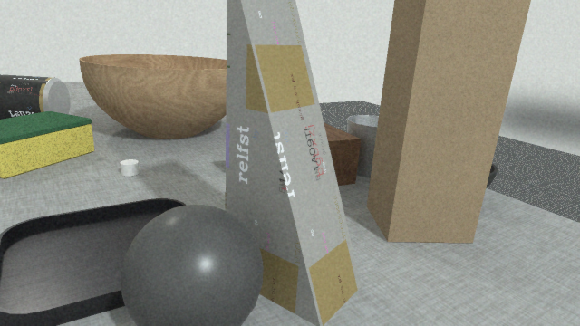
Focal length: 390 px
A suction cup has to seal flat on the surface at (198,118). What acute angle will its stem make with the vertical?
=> approx. 50°
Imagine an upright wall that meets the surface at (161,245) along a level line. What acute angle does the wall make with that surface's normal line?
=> approx. 36°
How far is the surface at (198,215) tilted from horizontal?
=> approx. 8°
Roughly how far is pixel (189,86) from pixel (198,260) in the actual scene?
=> approx. 329 mm
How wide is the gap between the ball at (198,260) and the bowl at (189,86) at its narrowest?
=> approx. 271 mm
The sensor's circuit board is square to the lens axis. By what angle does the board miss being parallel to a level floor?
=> approx. 71°
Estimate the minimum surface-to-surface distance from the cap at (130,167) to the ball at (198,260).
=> approx. 200 mm
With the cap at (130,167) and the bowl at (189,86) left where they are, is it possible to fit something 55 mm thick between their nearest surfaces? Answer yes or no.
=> yes
